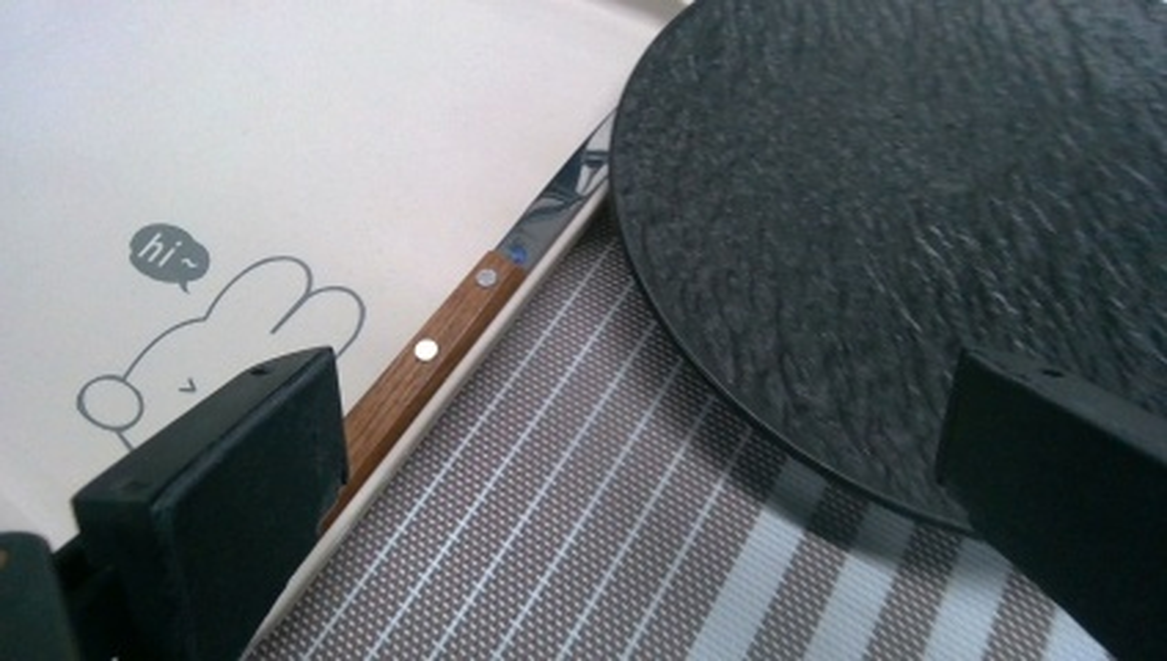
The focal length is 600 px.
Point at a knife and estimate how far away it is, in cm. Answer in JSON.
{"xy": [383, 414], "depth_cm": 15.4}
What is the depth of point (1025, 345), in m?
0.160
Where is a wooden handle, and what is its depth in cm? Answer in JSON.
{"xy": [411, 378], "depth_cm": 15.9}
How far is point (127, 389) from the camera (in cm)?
17.5
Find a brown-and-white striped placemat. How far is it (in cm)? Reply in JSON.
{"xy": [593, 527], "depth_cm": 15.5}
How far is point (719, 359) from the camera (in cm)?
14.7
